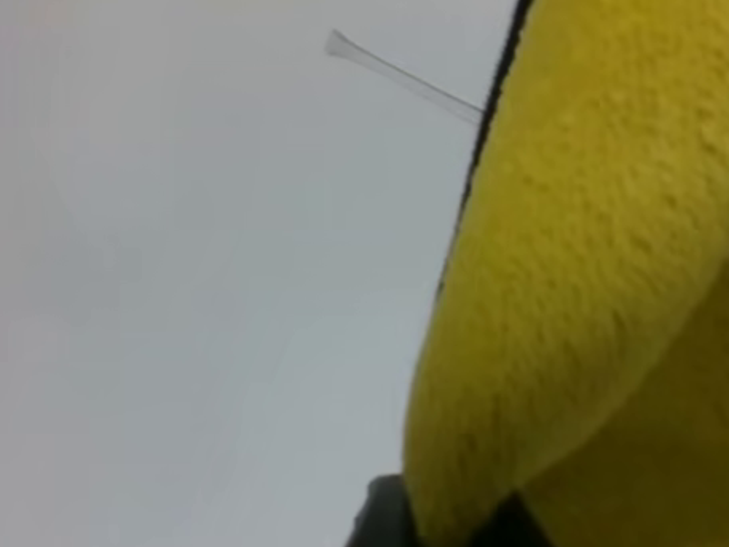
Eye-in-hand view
Looking through the camera, the point at <5, 519> is about 321 mm away.
Seen from the camera, the point at <136, 418> lies at a depth of 286 mm.
The distance between the lens and the point at <56, 254> is 300 mm.
In this image, the depth of the point at <216, 520> is roughly 271 mm.
